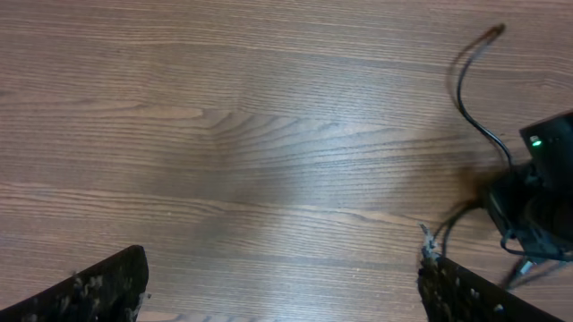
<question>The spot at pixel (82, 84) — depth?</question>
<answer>39 centimetres</answer>
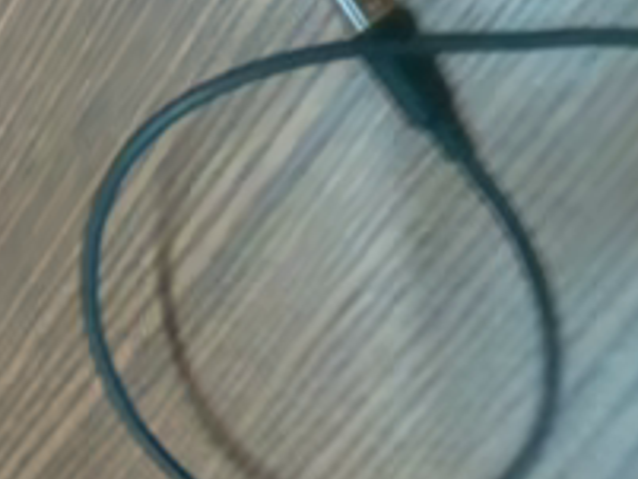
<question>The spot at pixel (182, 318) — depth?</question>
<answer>28 centimetres</answer>
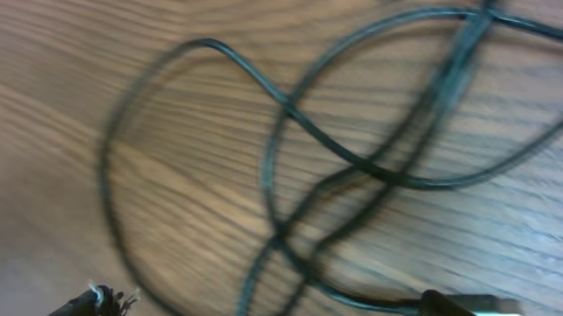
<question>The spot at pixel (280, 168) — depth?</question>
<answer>19 centimetres</answer>
